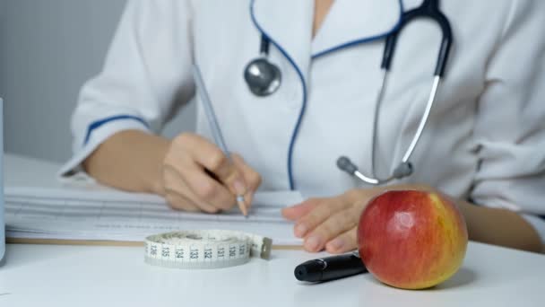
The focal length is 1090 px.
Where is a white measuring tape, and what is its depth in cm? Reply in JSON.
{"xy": [204, 249], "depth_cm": 81.1}
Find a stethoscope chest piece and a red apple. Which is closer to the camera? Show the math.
Stethoscope chest piece: pixel (263, 76), depth: about 117.8 cm
Red apple: pixel (411, 238), depth: about 75.8 cm
Comparison: 75.8 < 117.8
Closer to the camera: red apple
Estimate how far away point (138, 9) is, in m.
1.344
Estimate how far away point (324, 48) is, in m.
1.167
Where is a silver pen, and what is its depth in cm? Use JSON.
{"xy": [214, 124], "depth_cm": 113.9}
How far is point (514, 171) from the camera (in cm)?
117.1
